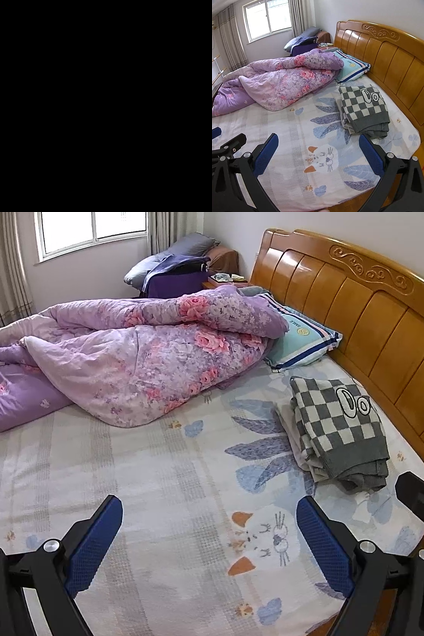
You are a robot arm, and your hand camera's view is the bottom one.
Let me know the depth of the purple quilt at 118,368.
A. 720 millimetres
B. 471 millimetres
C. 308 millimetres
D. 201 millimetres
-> A.
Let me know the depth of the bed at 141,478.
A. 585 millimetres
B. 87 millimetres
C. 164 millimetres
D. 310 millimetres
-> A.
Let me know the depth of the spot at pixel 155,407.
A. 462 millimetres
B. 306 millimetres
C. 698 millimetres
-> C.
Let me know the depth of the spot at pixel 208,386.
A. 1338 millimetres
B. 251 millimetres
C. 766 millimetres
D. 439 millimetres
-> C.
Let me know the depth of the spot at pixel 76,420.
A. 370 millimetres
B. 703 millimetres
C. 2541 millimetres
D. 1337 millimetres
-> B.
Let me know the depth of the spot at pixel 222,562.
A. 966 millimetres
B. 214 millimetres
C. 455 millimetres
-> C.
